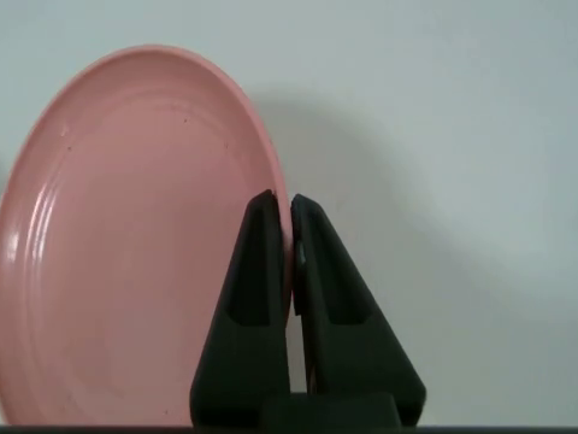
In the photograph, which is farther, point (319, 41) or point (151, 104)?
point (319, 41)

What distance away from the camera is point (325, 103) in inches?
7.94

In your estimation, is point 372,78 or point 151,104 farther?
point 372,78

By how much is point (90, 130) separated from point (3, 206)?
5.7 centimetres

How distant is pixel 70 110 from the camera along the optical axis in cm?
16.6

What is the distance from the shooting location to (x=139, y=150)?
0.162m

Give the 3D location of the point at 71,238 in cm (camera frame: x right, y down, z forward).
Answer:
(-10.2, 1.0, 17.5)

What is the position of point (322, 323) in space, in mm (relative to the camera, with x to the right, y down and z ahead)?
(6, 22, 80)

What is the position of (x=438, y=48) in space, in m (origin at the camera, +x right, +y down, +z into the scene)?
(0.073, -0.083, 0.200)

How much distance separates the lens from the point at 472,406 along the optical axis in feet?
0.482

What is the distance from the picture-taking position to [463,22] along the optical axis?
20.3cm

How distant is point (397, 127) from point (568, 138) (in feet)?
0.225

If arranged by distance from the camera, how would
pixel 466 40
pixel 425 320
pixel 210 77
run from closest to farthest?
1. pixel 210 77
2. pixel 425 320
3. pixel 466 40

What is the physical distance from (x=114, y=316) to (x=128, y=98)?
93 millimetres

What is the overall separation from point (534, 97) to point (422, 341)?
0.391 feet

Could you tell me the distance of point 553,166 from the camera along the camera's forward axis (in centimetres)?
17.1

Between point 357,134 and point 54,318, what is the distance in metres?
0.166

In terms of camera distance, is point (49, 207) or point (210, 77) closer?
point (210, 77)

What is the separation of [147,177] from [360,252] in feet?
0.316

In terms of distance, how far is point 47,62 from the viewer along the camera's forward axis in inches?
10.04

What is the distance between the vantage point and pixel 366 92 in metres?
0.199

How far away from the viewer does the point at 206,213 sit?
5.78 inches

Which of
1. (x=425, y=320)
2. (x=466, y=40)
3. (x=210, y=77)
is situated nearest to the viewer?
(x=210, y=77)
